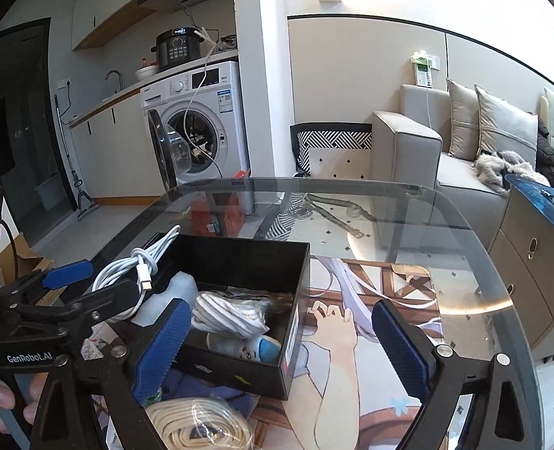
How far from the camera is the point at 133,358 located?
0.059 meters

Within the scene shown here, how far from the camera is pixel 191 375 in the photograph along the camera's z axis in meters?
0.172

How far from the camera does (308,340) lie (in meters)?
0.200

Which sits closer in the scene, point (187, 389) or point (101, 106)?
point (187, 389)

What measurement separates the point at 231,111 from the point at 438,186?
0.938 m

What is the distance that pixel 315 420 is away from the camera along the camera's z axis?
13.3cm

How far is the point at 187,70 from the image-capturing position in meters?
0.965

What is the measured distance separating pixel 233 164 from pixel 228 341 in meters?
1.078

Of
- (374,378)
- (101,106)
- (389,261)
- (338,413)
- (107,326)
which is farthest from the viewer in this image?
(101,106)

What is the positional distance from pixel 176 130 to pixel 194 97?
0.701 feet

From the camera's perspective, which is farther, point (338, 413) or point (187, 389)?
point (187, 389)

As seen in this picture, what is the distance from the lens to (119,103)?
1181 millimetres

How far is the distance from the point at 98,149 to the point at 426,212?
6.929ft

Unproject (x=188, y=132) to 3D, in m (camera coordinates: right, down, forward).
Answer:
(-0.462, -0.489, 1.114)

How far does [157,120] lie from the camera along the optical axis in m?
0.822

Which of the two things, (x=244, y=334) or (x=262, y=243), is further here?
(x=262, y=243)

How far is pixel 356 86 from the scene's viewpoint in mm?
1250

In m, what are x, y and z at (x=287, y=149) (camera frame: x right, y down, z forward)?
(0.058, -0.452, 1.357)

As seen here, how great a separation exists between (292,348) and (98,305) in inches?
5.14

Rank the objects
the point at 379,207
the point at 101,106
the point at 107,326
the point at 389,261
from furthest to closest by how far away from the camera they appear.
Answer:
the point at 101,106 > the point at 379,207 > the point at 389,261 > the point at 107,326

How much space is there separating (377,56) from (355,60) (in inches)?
5.90

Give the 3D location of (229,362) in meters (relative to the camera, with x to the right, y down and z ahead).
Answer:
(-0.030, 0.084, 0.125)

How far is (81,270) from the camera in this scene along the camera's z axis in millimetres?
172
